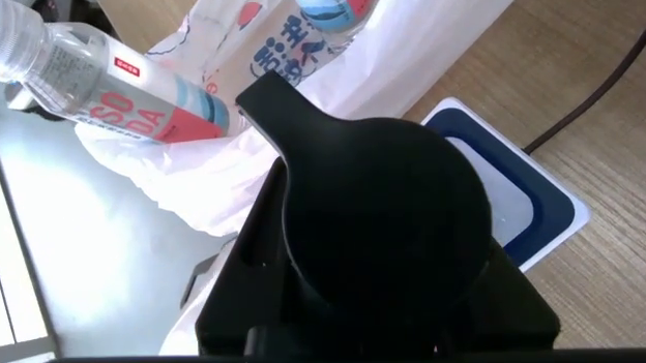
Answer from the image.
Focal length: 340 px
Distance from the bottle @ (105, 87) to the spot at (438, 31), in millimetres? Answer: ~202 millimetres
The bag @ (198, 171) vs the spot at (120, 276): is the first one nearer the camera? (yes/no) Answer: yes
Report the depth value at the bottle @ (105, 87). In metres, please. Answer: ~0.19 metres
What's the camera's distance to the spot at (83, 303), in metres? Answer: ~1.61 metres
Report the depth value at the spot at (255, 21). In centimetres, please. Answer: ~30 centimetres
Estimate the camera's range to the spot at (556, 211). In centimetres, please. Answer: ~16 centimetres
